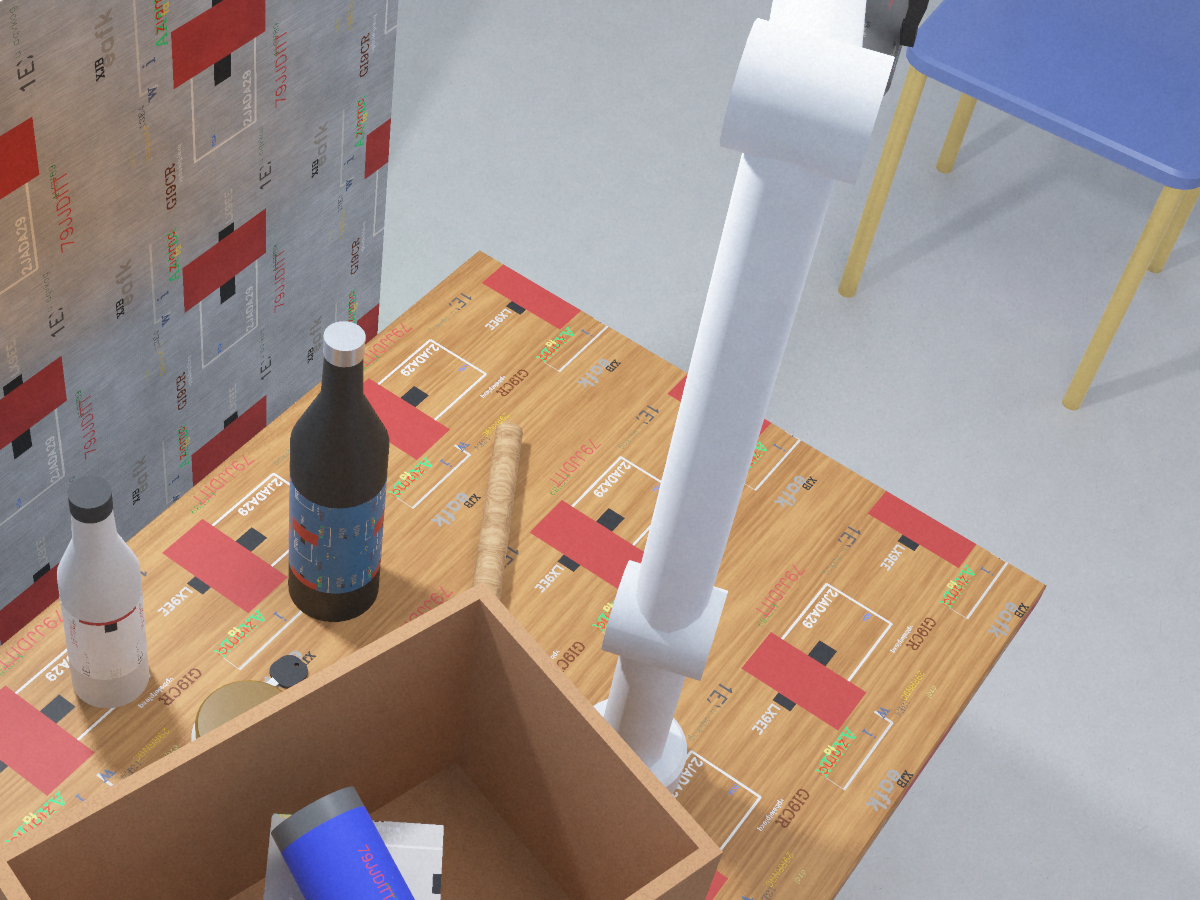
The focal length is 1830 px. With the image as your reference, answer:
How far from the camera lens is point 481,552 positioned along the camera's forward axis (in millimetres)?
1568

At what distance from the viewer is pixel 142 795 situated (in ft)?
3.83

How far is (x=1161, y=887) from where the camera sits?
221.4 cm

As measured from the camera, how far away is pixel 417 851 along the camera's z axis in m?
1.26

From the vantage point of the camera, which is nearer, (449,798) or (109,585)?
(109,585)

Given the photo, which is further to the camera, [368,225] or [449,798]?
[368,225]

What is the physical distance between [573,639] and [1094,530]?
1.26 meters

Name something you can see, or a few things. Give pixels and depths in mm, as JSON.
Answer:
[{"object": "bottle", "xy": [337, 488], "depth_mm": 1397}]

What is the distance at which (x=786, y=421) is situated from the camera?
264.1cm

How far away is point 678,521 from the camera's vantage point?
1.20 meters

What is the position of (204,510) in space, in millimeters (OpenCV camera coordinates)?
(-342, 52, 1585)

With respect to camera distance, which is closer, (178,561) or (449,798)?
(449,798)

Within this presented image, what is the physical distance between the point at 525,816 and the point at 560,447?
41.1 cm

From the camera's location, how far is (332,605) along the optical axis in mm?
1509

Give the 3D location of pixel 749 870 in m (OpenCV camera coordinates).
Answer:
(0.116, 0.327, 1.426)

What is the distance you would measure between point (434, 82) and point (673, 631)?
75.93 inches

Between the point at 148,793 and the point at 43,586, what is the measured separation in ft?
2.03

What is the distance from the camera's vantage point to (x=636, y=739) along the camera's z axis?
4.583 feet
